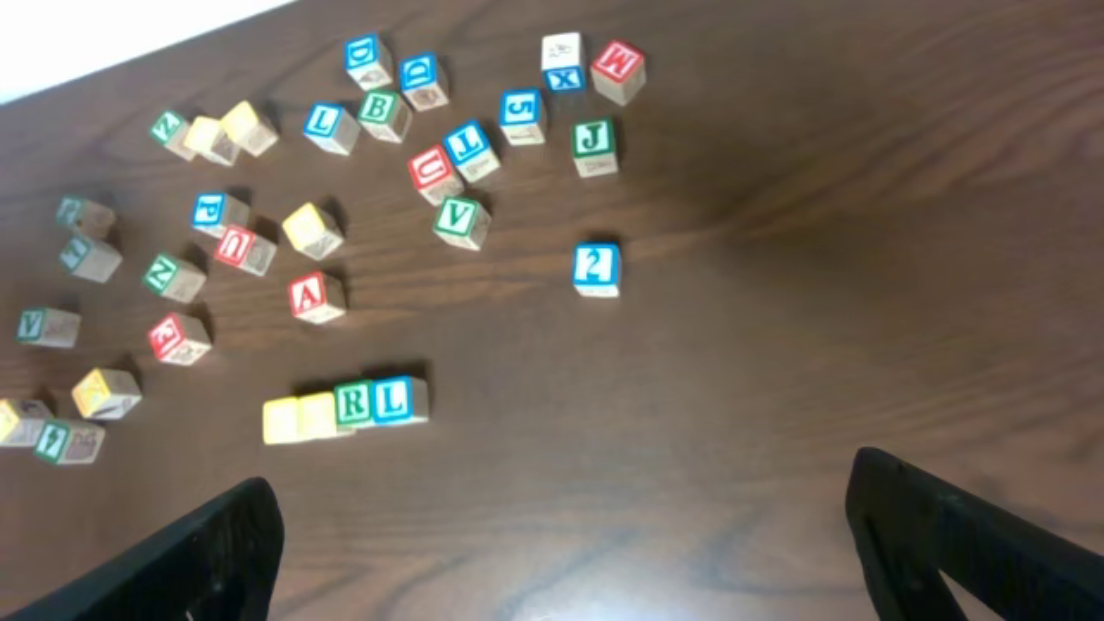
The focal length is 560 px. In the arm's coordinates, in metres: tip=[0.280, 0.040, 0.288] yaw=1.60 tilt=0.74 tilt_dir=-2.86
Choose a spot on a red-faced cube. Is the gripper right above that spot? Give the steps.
Red-faced cube: at (316, 294)
Where the gripper would land: (648, 483)
Gap right in the picture: about -0.244 m
Gap up in the picture: about 0.138 m
Picture right, in the arm's axes = (cos(yaw), sin(yaw)) = (cos(1.60), sin(1.60)) = (-0.029, 1.000)
Picture up, in the arm's axes = (-sin(yaw), cos(yaw)) = (-1.000, -0.029)
Move = gap right * picture right + gap up * picture up = -0.244 * (-0.029, 1.000) + 0.138 * (-1.000, -0.029) = (-0.131, -0.248) m
Target = tip + move = (0.280, 0.040) + (-0.131, -0.248) = (0.149, -0.208) m
Distance to move = sqrt((-0.131)^2 + (-0.248)^2) = 0.280 m
Lined up (within 0.02 m)? 0.280 >= 0.02, so no
